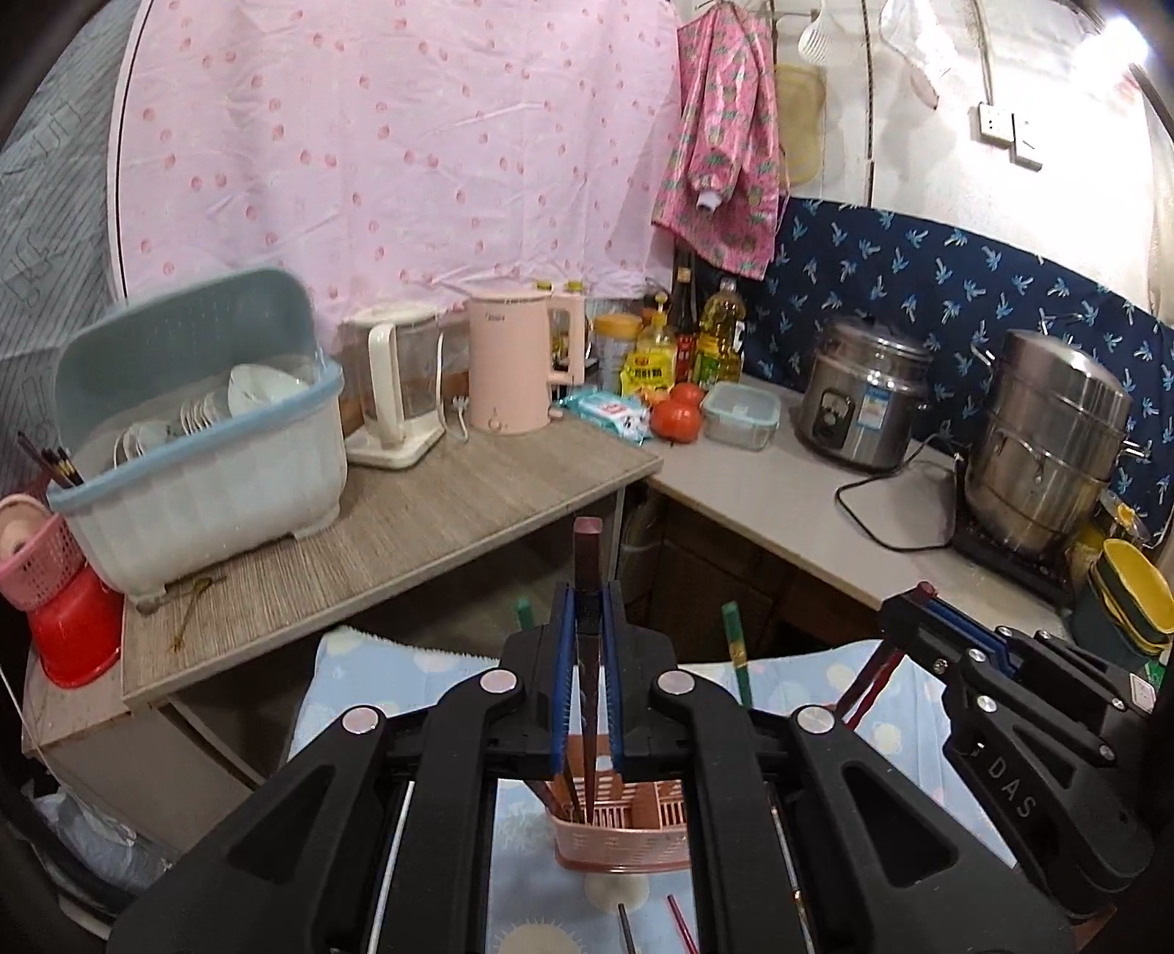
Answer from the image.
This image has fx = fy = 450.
Is it wrong to say the pink kettle isn't to the left of the rice cooker?
1. no
2. yes
-> 2. yes
Rotate the picture so its left edge becomes the top. Is the rice cooker now above or below the pink kettle?
1. above
2. below
-> 2. below
